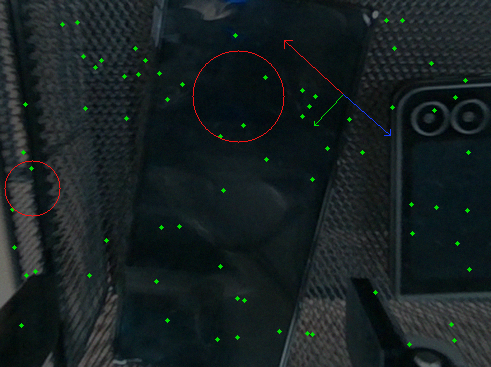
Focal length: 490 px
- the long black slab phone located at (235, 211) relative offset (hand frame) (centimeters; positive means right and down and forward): (+1, -2, +2)
